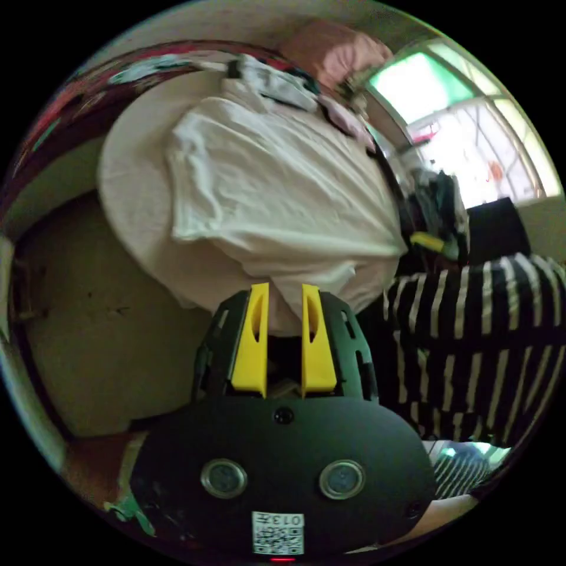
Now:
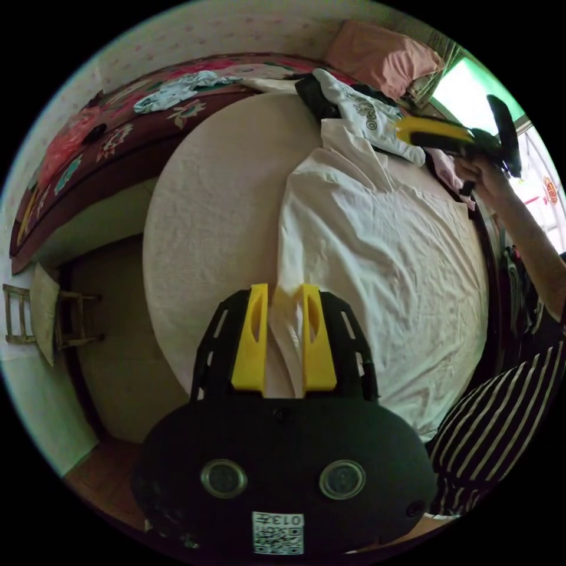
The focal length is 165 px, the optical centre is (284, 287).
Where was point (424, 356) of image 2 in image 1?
[305, 204]
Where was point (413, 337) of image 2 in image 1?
[286, 184]
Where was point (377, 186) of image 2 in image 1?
[259, 110]
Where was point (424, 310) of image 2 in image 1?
[297, 173]
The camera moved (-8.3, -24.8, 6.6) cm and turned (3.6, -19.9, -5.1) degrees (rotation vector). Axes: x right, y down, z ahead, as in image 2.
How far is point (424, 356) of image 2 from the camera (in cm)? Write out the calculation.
In image 1: (305, 204)
Lens distortion: too large to triangulate
Depth by eye: about 20.3 cm
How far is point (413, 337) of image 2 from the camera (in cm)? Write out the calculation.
In image 1: (286, 184)
Lens distortion: too large to triangulate
Depth by eye: about 20.2 cm
